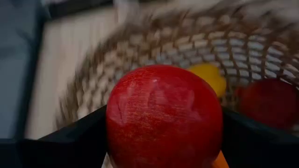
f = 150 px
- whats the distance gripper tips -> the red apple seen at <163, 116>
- 3.0 cm
